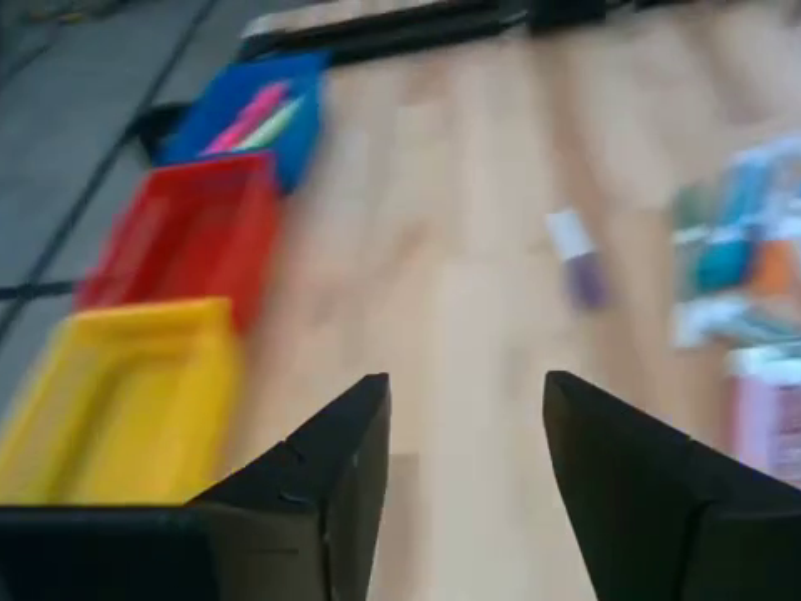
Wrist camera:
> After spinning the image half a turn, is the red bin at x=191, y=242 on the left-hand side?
no
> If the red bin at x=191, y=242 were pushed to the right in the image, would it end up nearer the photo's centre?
yes
